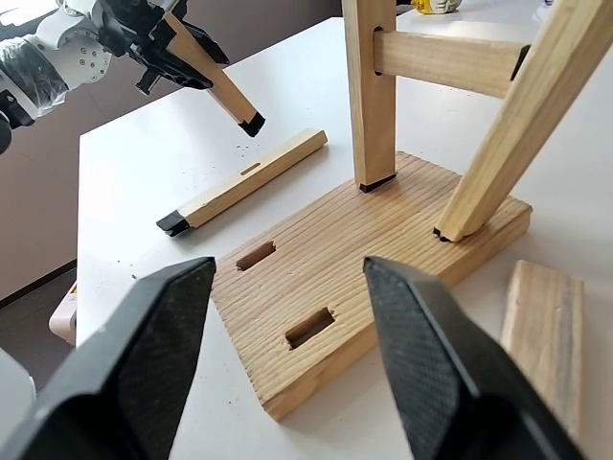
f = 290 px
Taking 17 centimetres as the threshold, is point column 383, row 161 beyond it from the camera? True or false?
true
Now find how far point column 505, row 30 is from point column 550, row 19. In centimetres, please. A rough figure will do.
53
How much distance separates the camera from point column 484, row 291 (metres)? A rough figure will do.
0.21
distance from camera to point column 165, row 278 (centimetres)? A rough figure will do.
8
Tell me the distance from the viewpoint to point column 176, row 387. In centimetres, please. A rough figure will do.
8
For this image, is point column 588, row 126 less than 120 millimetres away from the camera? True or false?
false
